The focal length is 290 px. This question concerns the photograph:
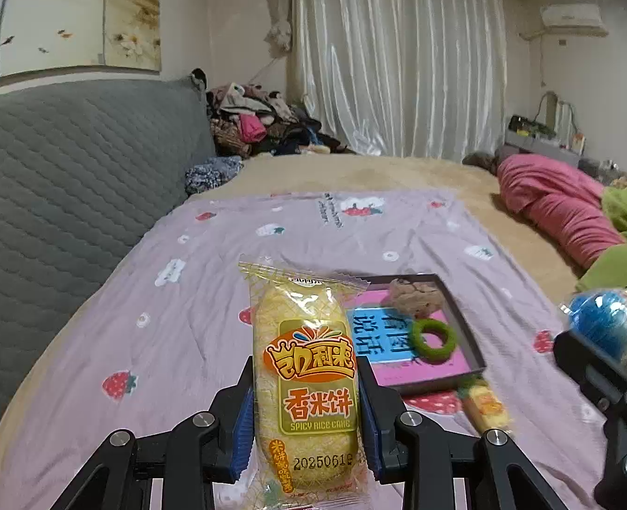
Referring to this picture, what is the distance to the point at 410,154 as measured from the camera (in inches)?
100.73

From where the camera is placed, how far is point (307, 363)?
94 millimetres

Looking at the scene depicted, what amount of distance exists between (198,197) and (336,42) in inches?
77.89

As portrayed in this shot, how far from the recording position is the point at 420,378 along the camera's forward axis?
1.155 ft

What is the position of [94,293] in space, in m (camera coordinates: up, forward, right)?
(-0.077, 0.549, -0.531)

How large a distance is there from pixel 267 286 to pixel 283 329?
0.067 ft

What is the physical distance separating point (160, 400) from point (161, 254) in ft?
1.38

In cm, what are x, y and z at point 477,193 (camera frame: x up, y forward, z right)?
(27.7, 105.4, 68.3)

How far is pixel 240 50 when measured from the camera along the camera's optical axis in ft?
6.95

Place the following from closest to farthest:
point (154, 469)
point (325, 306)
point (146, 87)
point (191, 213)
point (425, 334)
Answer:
1. point (154, 469)
2. point (325, 306)
3. point (425, 334)
4. point (191, 213)
5. point (146, 87)

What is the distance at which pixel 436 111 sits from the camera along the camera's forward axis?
2.37 metres

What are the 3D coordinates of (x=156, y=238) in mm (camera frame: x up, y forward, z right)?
(56, 712, -432)

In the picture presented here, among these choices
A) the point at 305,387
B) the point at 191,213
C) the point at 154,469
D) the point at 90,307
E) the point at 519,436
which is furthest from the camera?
the point at 191,213

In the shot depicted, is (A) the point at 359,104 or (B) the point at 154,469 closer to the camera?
(B) the point at 154,469

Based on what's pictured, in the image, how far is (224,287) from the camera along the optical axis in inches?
21.17

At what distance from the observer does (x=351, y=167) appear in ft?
4.39

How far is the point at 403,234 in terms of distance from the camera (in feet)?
2.27

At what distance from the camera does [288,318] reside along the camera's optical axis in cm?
10.4

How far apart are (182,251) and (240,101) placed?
151.8 cm

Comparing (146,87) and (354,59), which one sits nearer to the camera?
(146,87)

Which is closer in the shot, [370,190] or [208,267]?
[208,267]

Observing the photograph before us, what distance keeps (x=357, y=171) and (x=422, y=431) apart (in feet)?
4.28

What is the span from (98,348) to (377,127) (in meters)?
2.58
